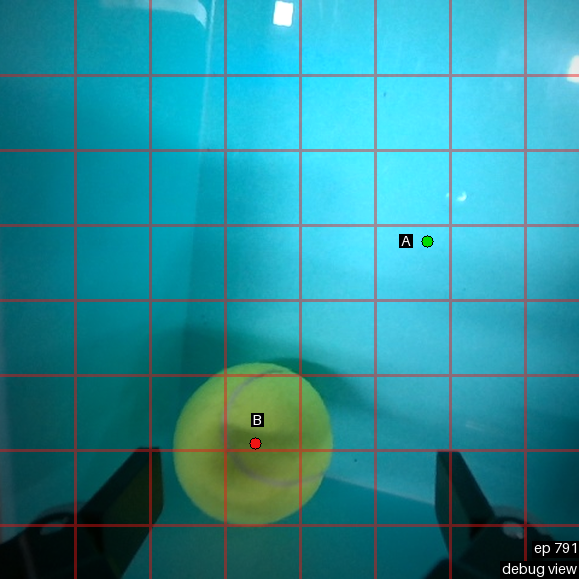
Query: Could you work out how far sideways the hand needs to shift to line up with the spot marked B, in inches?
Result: About 0.7 inches to the left.
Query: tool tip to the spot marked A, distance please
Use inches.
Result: I estimate 3.9 inches.
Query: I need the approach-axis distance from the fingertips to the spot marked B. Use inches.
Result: 0.4 inches.
